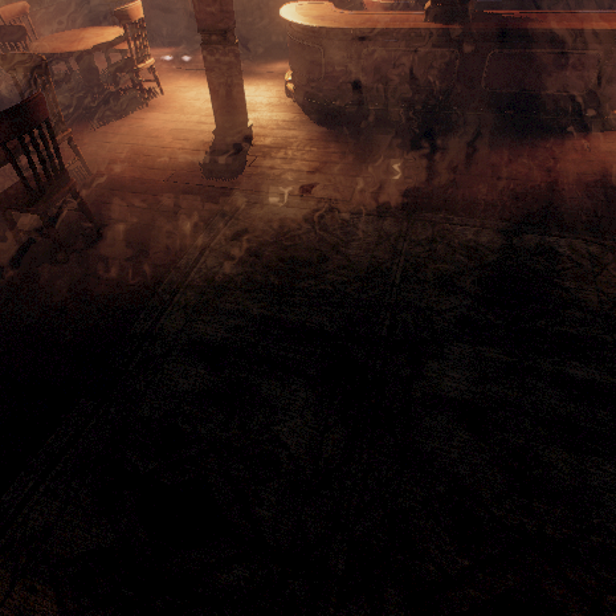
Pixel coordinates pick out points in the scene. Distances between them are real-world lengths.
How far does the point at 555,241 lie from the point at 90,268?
373 cm

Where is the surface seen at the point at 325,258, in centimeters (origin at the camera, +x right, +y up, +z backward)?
(12, 39, -334)

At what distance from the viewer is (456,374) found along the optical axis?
2.57 m

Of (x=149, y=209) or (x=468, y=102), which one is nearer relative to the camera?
(x=149, y=209)

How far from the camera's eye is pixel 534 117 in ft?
15.8

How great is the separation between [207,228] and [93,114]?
3.64m

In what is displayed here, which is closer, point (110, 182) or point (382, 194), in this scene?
point (382, 194)

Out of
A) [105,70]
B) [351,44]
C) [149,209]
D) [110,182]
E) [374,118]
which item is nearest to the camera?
[149,209]

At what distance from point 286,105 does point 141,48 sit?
7.02ft

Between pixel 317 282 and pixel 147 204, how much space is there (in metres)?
2.06

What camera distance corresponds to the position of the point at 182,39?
8015 millimetres

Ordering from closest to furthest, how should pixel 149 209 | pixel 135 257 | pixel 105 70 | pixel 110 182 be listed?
pixel 135 257 < pixel 149 209 < pixel 110 182 < pixel 105 70

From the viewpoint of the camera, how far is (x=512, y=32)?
4.41m

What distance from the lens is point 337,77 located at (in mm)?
5158

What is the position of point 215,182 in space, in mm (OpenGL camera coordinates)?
(-974, 1312, -4300)

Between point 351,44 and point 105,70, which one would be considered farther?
point 105,70

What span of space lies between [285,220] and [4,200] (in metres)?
2.28

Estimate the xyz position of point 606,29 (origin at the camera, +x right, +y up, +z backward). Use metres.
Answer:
(2.83, 2.67, -4.10)

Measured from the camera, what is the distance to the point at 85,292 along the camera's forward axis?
10.6ft

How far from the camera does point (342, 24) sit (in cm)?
474

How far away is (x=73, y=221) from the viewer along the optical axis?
3.91 m

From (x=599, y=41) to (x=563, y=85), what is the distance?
0.45 metres

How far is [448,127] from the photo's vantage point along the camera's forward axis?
4.97 m
